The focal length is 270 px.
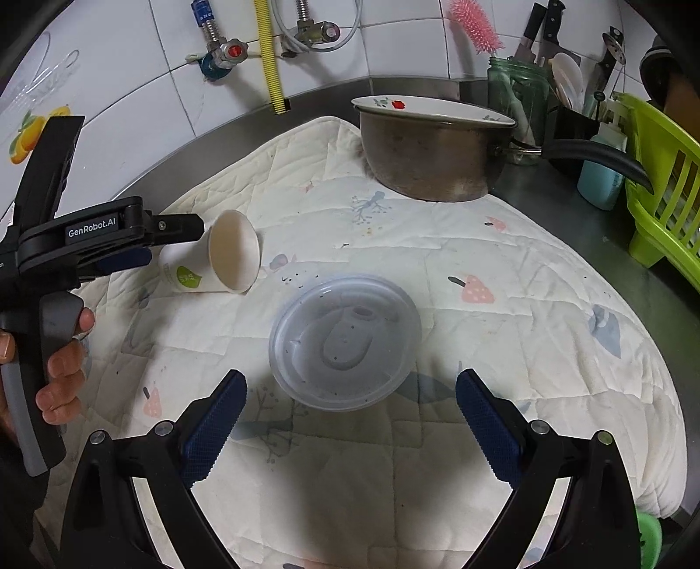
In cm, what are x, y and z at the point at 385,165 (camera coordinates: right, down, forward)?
(3.9, -14.1, 26.2)

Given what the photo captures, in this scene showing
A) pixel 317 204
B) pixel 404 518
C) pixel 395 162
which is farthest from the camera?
pixel 317 204

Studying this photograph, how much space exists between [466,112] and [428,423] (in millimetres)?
357

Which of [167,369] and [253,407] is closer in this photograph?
[253,407]

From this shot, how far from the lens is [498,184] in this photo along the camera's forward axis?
0.933 feet

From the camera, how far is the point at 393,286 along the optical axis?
0.618 ft

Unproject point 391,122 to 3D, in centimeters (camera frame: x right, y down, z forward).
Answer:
(3.9, -16.0, 20.7)

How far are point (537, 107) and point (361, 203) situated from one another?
32.4 cm

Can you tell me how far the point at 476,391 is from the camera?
9.1 centimetres

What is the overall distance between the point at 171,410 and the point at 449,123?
0.323 meters

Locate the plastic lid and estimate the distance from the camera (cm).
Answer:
(344, 342), 17.5 cm

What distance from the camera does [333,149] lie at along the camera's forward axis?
0.354 metres

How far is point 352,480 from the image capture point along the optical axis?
0.122 m

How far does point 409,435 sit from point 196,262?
0.636 ft

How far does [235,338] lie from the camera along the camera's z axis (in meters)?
0.195

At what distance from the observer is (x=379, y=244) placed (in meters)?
0.232

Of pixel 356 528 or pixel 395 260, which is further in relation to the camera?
pixel 395 260

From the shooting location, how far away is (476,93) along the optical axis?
278 mm
